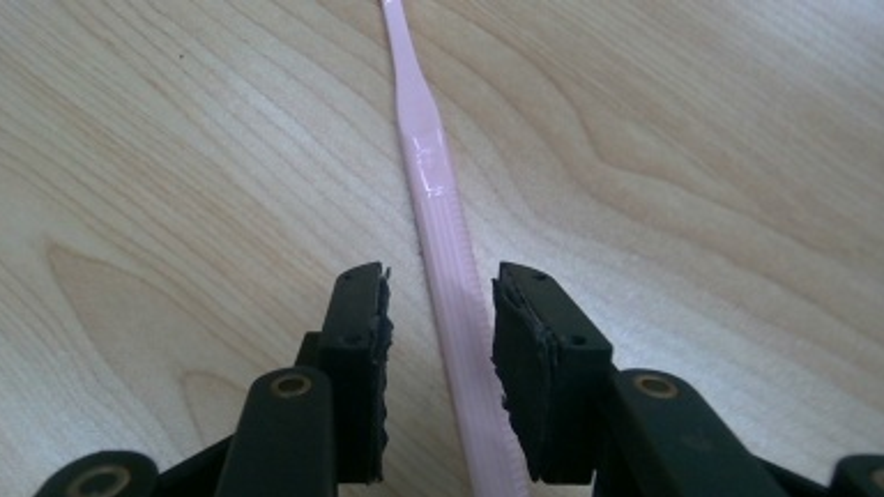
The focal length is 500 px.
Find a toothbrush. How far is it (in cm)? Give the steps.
Location: (445, 242)
Opposite edges: (426, 274), (476, 264)
Apparent size = sqrt((476 - 426)^2 + (274 - 264)^2) = 51 px
Physical size ≈ 1.4 cm
Distance = focal length * physical size / apparent size = 500 * 1.4 / 51 = 13.7 cm
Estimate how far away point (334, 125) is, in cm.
14.8
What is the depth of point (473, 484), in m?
0.123
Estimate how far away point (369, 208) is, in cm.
14.1
